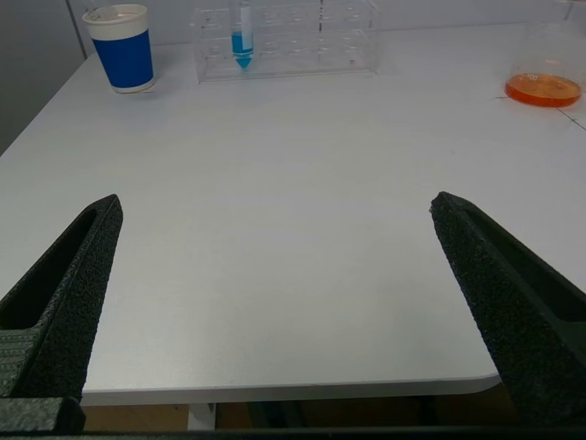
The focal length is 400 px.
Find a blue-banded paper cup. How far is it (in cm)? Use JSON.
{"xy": [117, 23], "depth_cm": 45.5}
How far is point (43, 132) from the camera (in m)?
0.451
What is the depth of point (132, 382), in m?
0.218
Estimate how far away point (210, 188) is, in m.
0.348
